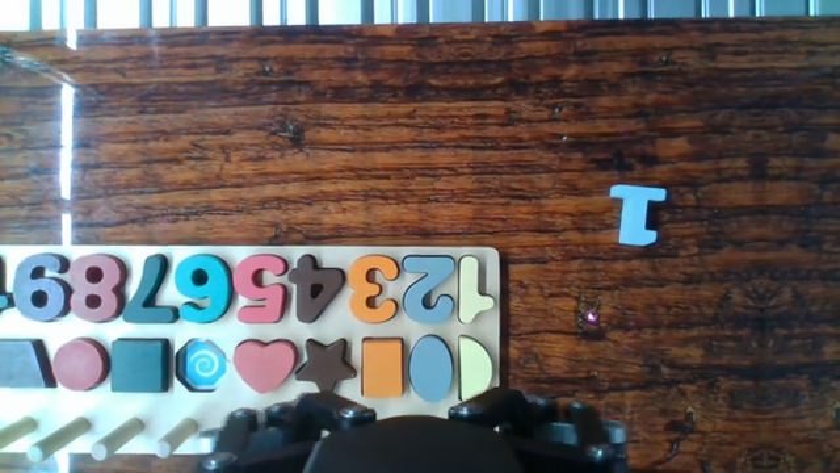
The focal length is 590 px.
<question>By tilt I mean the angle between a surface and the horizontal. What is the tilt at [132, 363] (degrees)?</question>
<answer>4</answer>
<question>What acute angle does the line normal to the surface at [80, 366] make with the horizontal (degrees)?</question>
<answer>88</answer>
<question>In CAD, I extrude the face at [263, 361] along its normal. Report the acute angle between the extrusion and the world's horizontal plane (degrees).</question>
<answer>88</answer>
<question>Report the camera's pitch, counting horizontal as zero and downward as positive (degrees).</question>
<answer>89</answer>
